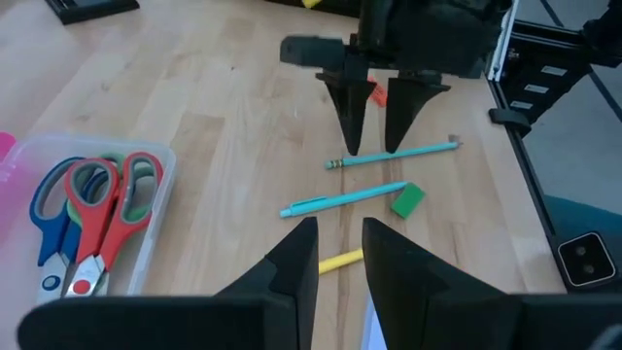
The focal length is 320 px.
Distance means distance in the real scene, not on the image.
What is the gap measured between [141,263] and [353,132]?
20.1cm

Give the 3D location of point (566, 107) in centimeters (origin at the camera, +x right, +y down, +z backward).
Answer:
(155.3, -43.3, -191.3)

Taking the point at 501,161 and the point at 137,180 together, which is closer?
the point at 137,180

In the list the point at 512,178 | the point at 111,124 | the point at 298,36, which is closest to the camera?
the point at 298,36

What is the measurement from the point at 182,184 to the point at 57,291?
4.99 inches

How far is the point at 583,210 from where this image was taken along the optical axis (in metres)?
0.363

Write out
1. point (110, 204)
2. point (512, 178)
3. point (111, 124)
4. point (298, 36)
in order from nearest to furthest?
point (298, 36) → point (110, 204) → point (111, 124) → point (512, 178)

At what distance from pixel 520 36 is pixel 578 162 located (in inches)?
59.01

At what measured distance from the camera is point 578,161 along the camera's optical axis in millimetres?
1642

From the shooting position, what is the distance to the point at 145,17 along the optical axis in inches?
17.91

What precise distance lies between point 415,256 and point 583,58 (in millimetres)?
716

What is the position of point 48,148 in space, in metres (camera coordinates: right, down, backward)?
(-0.242, -0.027, -0.284)

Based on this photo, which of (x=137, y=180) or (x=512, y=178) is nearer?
(x=137, y=180)

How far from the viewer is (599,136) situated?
179.4 centimetres

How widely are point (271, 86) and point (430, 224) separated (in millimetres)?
258

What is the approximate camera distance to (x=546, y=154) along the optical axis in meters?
1.639

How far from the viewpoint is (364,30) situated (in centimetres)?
24.1

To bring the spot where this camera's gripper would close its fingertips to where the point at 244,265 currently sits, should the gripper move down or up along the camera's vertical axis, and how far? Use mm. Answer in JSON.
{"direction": "down", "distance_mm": 58}

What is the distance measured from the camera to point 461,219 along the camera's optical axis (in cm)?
33.8

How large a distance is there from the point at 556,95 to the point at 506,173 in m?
0.379

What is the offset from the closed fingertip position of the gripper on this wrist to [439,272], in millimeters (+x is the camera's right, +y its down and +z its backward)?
(17, 1, 43)

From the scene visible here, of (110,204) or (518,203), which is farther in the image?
(518,203)

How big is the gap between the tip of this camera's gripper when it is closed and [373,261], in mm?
20

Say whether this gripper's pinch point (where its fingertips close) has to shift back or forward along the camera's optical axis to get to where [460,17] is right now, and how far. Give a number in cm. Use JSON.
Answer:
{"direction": "forward", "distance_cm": 9.4}

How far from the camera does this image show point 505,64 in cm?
59.1

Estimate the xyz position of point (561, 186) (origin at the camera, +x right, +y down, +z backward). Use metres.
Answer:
(1.210, 0.040, -1.521)

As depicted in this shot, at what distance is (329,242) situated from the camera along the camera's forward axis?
0.300m
